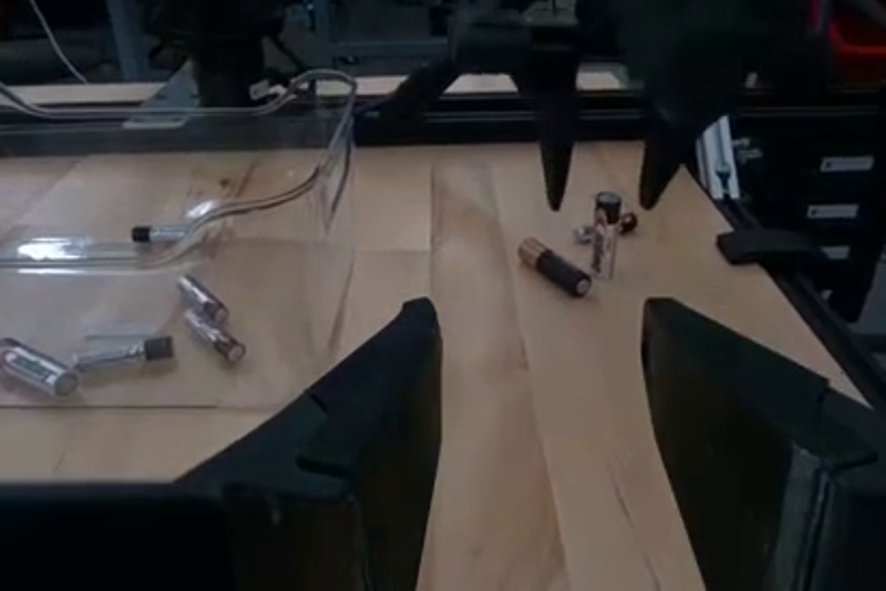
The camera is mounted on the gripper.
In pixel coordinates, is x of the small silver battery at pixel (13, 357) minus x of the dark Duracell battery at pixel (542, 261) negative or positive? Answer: Negative.
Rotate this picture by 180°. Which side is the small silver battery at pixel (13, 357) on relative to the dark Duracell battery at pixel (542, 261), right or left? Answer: Right.
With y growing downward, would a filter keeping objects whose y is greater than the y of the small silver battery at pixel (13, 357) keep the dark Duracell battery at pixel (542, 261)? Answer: No.
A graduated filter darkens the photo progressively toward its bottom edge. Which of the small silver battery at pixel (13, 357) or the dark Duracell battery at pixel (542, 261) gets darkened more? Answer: The small silver battery.
